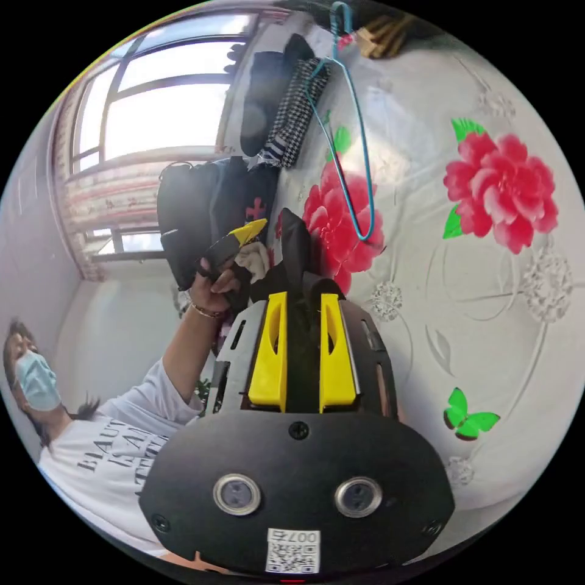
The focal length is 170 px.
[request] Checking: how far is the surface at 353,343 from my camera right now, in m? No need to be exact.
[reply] 0.08 meters
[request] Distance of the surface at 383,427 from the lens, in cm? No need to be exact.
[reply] 4 centimeters
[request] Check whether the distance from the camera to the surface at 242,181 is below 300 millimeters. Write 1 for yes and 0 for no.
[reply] 0
